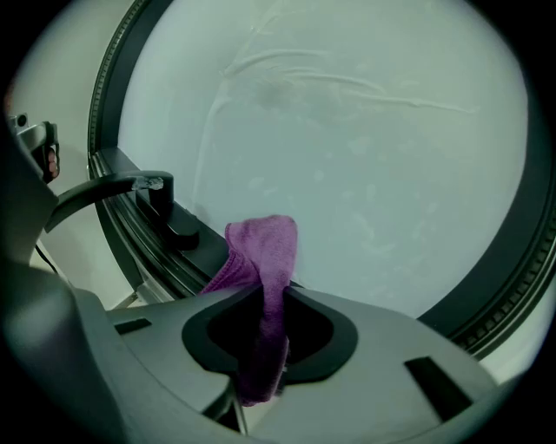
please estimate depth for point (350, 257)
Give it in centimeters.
Approximately 11.9 cm.

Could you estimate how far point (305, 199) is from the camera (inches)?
Approximately 4.4 in.

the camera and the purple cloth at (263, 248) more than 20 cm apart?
No.

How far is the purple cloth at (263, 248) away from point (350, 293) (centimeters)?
Approximately 12.0 cm.

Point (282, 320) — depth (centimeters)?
Approximately 9.5 cm.

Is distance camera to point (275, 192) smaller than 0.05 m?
No.

